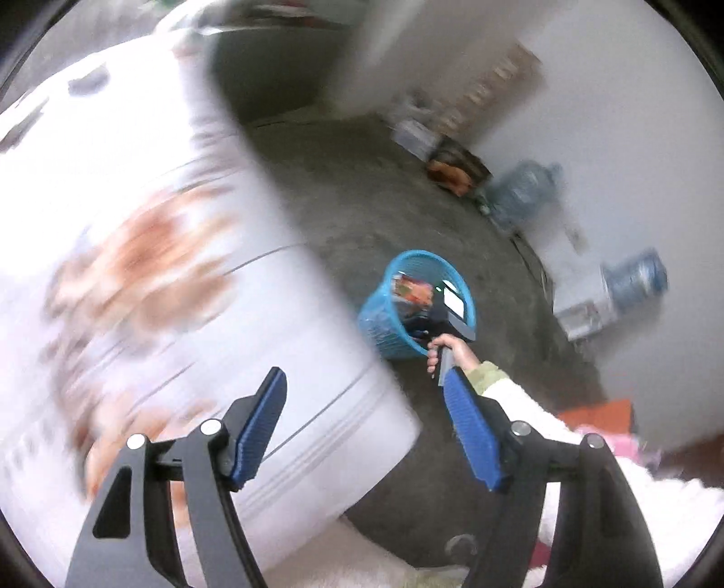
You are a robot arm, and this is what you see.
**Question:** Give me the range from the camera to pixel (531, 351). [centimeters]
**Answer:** Around 107 centimeters.

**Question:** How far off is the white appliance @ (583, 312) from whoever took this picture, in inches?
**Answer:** Around 46 inches.

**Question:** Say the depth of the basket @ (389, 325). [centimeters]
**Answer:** Around 53 centimeters.

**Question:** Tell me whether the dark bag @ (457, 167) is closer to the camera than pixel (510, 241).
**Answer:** Yes.

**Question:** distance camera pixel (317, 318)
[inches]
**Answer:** Around 7 inches.

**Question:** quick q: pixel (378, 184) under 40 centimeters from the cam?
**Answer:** No.

